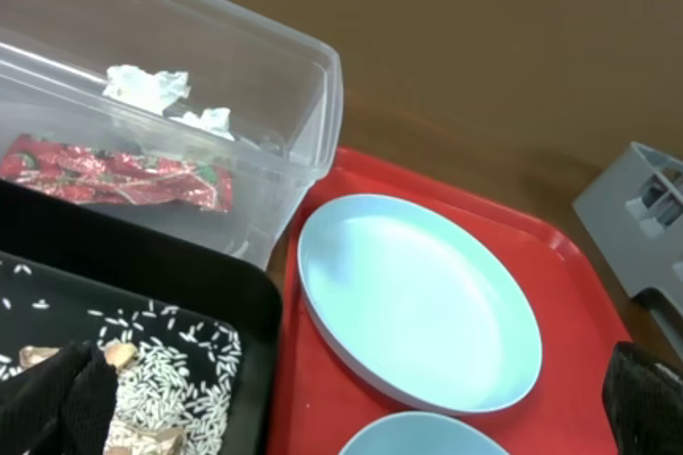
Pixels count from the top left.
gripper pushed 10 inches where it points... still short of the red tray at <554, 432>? No.
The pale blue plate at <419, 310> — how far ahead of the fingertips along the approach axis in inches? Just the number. 8.5
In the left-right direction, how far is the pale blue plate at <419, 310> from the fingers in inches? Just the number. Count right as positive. 1.7
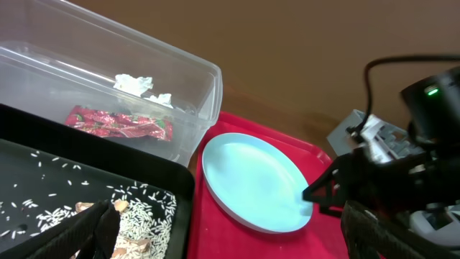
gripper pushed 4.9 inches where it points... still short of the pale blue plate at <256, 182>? Yes.
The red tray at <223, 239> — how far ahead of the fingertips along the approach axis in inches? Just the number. 4.5
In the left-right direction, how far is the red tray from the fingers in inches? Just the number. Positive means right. -0.3
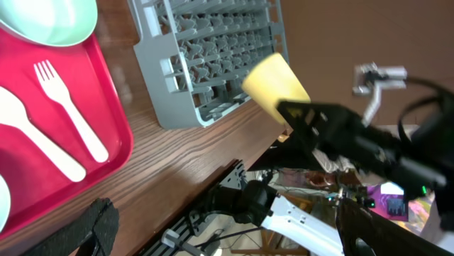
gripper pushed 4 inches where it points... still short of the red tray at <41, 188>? Yes.
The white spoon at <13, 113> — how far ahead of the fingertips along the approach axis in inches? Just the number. 7.0
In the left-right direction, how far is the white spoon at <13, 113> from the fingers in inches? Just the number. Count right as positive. -9.9
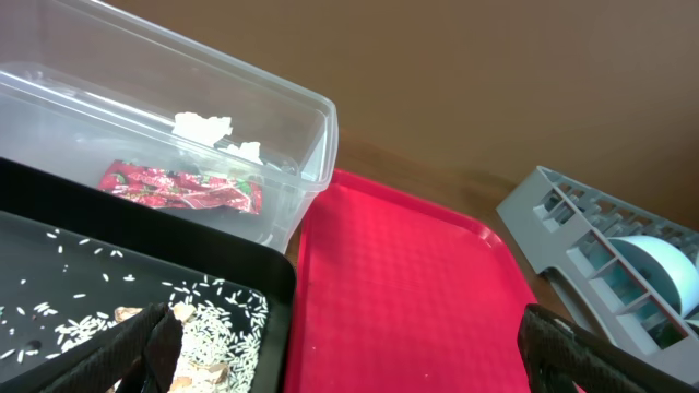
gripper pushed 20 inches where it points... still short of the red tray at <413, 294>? No.
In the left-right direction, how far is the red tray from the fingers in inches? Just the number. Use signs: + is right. 2.6
